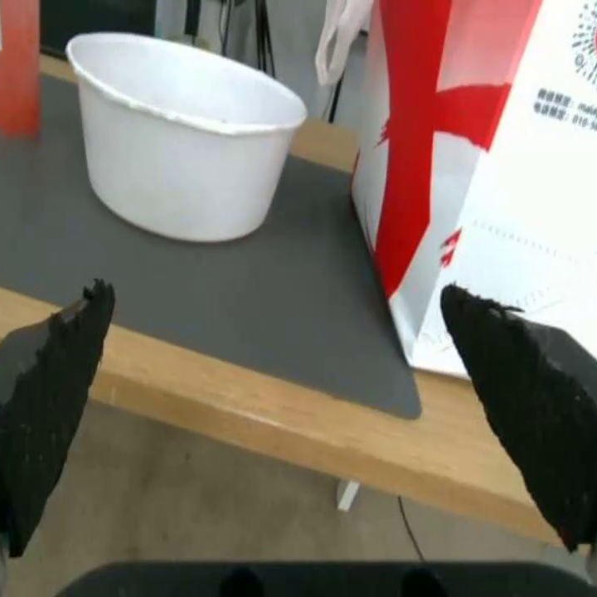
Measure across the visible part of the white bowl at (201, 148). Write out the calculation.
Real span ≈ 17.8 cm
Edges: (80, 106), (279, 176)
Span in pixels = √((279 - 80)² + (176 - 106)²) = 211 px
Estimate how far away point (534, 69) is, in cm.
24.2
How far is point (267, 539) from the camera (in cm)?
111.4
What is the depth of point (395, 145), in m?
0.325
